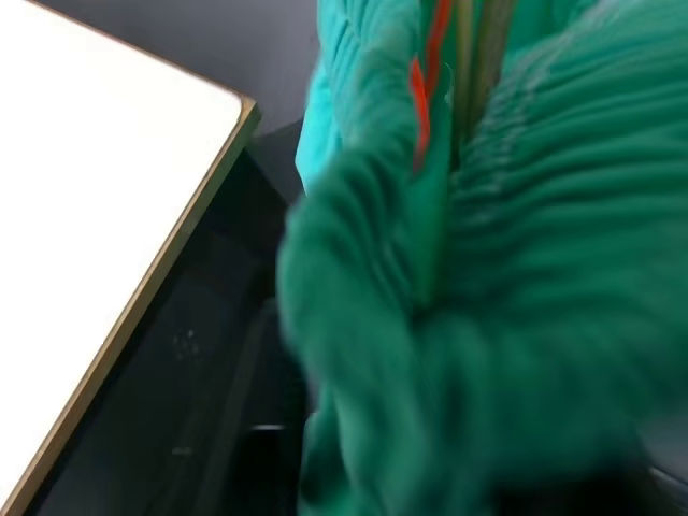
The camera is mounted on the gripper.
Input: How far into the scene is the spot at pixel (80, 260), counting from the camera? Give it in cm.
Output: 27.4 centimetres from the camera.
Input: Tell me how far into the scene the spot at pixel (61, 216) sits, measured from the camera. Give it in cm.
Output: Roughly 28.2 centimetres from the viewpoint.
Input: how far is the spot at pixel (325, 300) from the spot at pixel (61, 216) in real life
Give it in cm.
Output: Approximately 28.5 centimetres.
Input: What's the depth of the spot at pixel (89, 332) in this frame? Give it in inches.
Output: That's 10.3 inches.
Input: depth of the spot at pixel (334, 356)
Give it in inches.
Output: Somewhere near 2.6 inches.
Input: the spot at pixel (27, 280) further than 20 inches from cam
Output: No
